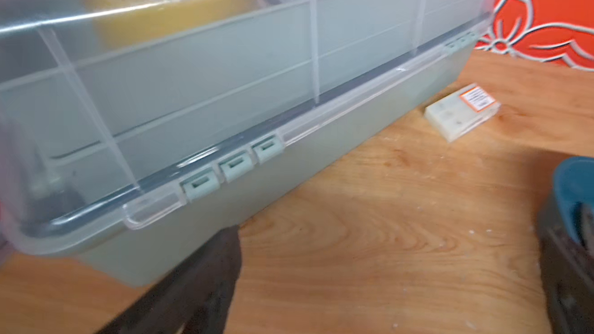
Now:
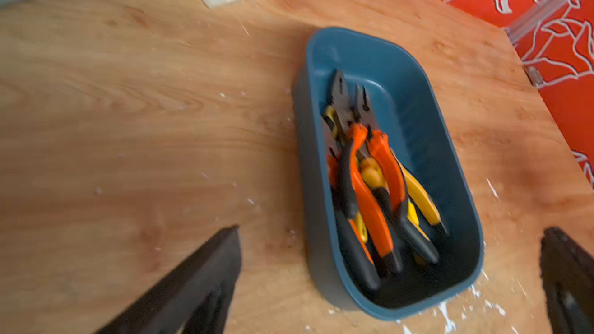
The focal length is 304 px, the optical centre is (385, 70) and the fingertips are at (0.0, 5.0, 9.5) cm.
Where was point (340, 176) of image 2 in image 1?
out of view
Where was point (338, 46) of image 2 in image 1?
[582, 176]
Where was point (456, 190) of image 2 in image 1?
out of view
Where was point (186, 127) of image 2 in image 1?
[448, 266]
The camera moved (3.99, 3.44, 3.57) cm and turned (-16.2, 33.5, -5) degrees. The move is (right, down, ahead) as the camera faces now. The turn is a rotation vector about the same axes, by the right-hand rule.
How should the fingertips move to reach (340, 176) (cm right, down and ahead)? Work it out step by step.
In image 1: out of view, so can't triangulate
Depth ~ 24.8 cm
Right of the camera ~ -3.7 cm
Down from the camera ~ 8.2 cm
Offset = (right, down, depth) - fingertips = (-3.7, 8.2, 24.8) - (0.0, 5.0, 9.5) = (-3.7, 3.2, 15.3) cm
Would the fingertips close on that exact spot? no
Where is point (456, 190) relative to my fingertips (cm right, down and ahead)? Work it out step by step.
In image 1: out of view, so can't triangulate
Depth ~ 31.5 cm
Right of the camera ~ 7.4 cm
Down from the camera ~ 11.7 cm
Offset = (right, down, depth) - fingertips = (7.4, 11.7, 31.5) - (0.0, 5.0, 9.5) = (7.4, 6.7, 22.0) cm
Would the fingertips close on that exact spot? no
